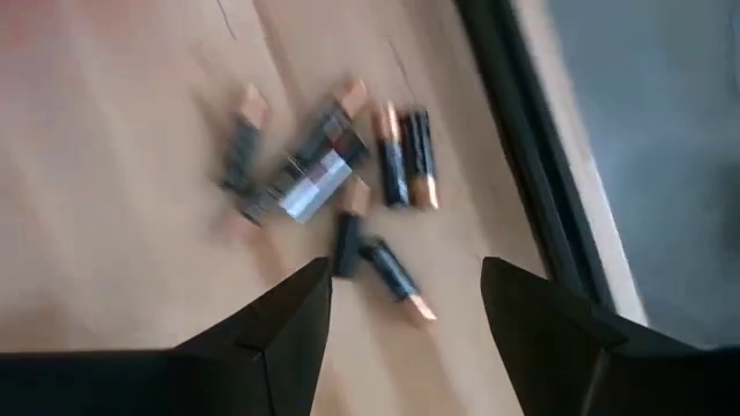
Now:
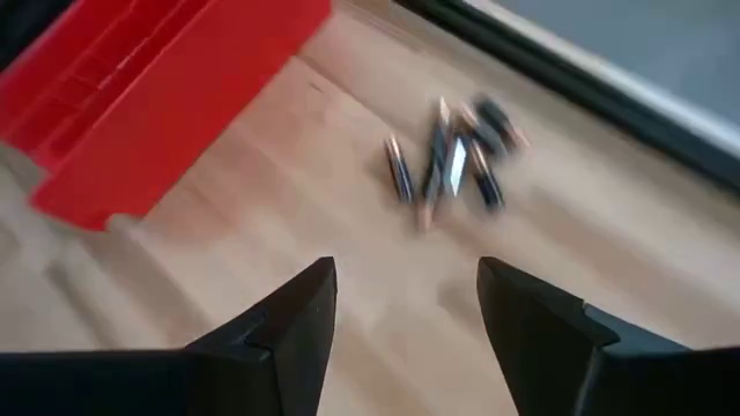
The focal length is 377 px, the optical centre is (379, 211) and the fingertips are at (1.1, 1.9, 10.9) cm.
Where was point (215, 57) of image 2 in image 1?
out of view
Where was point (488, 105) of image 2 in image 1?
[416, 122]
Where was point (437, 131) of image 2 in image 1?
[332, 115]
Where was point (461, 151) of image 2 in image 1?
[342, 171]
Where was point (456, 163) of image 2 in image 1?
[325, 179]
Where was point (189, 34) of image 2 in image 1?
out of view
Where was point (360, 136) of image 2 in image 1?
[224, 51]
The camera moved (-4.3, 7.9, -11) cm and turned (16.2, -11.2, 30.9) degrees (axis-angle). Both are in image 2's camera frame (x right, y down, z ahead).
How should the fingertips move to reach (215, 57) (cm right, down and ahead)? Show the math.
In image 1: out of view, so can't triangulate
Depth ≈ 29.2 cm
Right of the camera ≈ -12.8 cm
Down from the camera ≈ -12.1 cm
From the fingertips = (right, down, depth) − fingertips = (-12.8, -12.1, 29.2) − (1.1, 1.9, 10.9) = (-13.9, -14.0, 18.3) cm
Is that point where the fingertips would close? no
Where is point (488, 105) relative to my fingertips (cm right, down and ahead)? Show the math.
In image 1: (416, 122)
Lens distortion: small
Without the rotation = (416, 122) rotated by (-16.2, 11.2, -30.9) degrees = (464, 199)
Shift in y = 199 − 105 = 94 px
Pixels from centre = 199 − 211 = -12 px
Depth = (focal length × move down − pixels from centre × move ahead) / shift = (377 × 7.9 − (-12) × (-11)) / 94 = (2978.3 − 132) / 94 = 2846.3 / 94 = 30.3 cm
Right of the camera = (x − centre x) × depth / focal length = (488 − 379) × 30.3 / 377 = 8.8 cm
Down from the camera = (y − centre y) × depth / focal length = (105 − 211) × 30.3 / 377 = -8.5 cm
From the fingertips = (right, down, depth) − fingertips = (8.8, -8.5, 30.3) − (1.1, 1.9, 10.9) = (7.7, -10.4, 19.4) cm
Is that point where the fingertips would close? no
